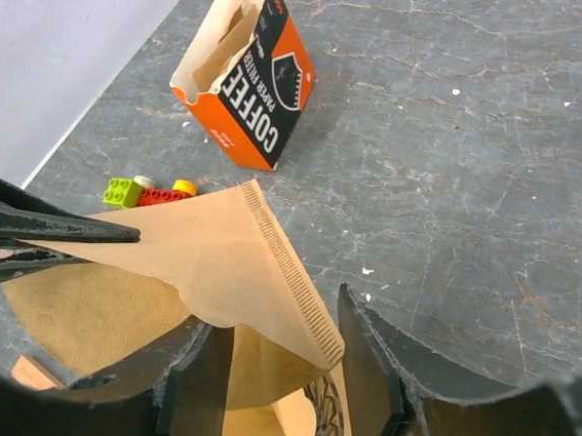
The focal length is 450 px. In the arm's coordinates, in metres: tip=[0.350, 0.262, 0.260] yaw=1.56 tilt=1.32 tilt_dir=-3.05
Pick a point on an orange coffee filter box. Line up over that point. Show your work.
Orange coffee filter box: pixel (242, 79)
Spot straight below the gripper: (396, 384)
Offset right in the image ≈ -0.096 m
Offset up in the image ≈ 0.254 m
Image right, in the arm's axes = (cos(yaw), sin(yaw)) = (cos(1.56), sin(1.56)) = (0.011, 1.000)
Image up, in the arm's axes = (-sin(yaw), cos(yaw)) = (-1.000, 0.011)
Move = offset right * image right + offset up * image up = -0.096 * (0.011, 1.000) + 0.254 * (-1.000, 0.011) = (-0.255, -0.093) m
Target = tip + move = (0.350, 0.262) + (-0.255, -0.093) = (0.095, 0.169) m
Length of the move = sqrt((-0.255)^2 + (-0.093)^2) = 0.271 m
Already lined up (within 0.02 m)? 0.271 >= 0.02, so no
